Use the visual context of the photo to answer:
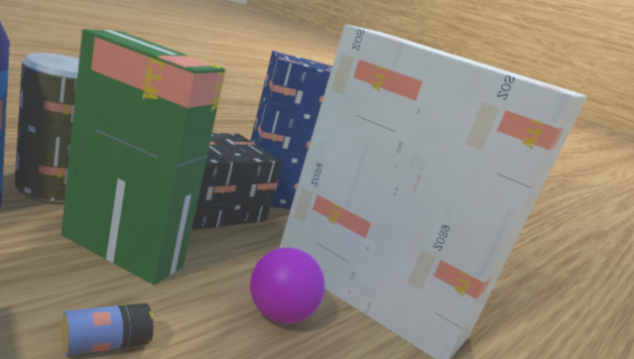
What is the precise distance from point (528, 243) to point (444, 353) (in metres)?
0.379

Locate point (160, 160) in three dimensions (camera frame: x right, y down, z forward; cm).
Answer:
(-10.9, -1.3, 35.0)

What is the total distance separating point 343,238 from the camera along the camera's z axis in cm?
42.8

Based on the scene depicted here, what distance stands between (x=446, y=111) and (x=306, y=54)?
185.9 cm

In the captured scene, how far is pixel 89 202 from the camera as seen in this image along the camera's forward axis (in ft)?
1.258

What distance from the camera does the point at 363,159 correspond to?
0.408 meters

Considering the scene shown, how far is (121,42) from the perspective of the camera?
1.123ft

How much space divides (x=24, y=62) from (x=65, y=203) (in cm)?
12.3

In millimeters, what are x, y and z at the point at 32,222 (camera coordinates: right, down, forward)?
(-237, 36, 409)

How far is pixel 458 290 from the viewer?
378 millimetres

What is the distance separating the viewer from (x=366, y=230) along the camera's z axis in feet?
1.361

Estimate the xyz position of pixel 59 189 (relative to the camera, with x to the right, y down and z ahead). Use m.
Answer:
(-0.230, 0.009, 0.441)

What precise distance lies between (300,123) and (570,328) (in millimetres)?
343

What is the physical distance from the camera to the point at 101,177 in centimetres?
37.3

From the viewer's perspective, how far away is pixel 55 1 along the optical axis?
159.3 cm

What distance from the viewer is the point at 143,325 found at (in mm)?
304
